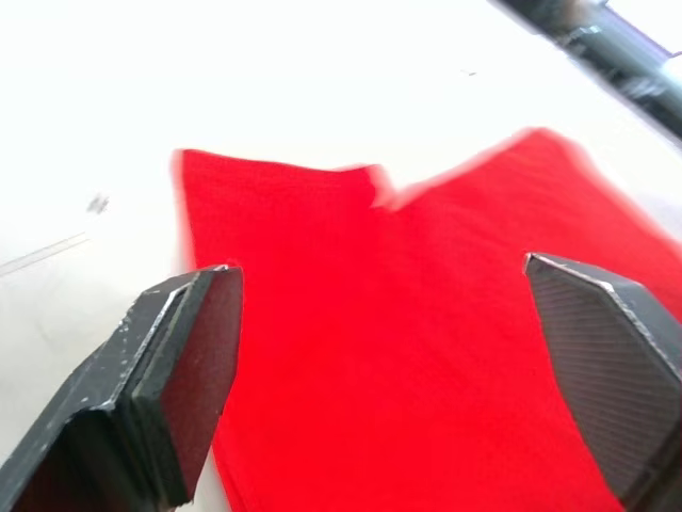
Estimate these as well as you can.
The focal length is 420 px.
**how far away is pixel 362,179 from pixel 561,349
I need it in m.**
Estimated: 0.192 m.

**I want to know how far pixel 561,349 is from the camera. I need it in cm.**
8.5 cm, roughly.

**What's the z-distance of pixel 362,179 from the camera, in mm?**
Looks like 263 mm.

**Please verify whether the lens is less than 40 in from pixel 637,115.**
Yes.

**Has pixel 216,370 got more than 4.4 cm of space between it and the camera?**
Yes.

